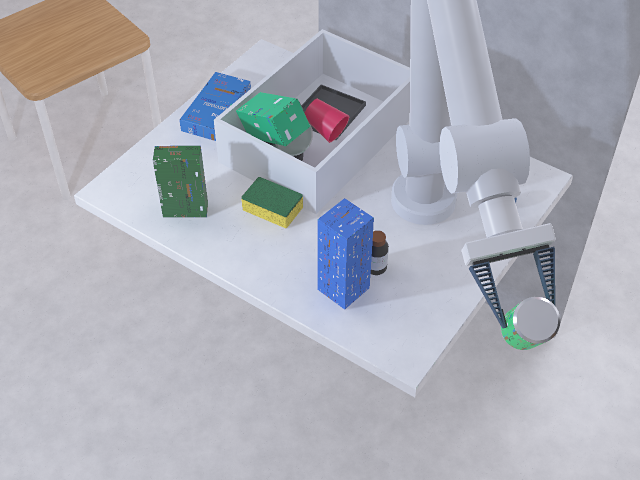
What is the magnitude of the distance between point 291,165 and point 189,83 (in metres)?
1.816

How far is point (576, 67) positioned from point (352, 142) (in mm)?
597

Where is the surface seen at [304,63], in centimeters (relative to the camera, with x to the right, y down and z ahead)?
(-3.5, -39.7, 215.4)

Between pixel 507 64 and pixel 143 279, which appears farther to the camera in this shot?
pixel 143 279

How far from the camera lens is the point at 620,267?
9.891ft

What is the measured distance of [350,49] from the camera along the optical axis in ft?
7.025

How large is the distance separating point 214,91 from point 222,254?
45.5 centimetres

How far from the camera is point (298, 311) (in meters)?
1.793

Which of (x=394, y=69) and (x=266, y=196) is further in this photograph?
(x=394, y=69)

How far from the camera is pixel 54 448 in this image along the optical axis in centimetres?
259.6

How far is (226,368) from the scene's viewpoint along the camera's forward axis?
2.766 meters

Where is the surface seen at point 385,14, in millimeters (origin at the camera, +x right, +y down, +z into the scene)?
(165, -568, 2411)

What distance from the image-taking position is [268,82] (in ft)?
6.762

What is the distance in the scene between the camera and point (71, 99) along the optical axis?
354.7 cm

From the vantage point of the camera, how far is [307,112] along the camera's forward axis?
1995mm

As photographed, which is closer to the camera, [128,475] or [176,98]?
[128,475]

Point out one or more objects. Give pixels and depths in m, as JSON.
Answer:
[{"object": "bottle", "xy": [379, 253], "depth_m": 1.803}, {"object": "box", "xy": [180, 181], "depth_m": 1.871}]

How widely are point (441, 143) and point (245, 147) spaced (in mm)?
594
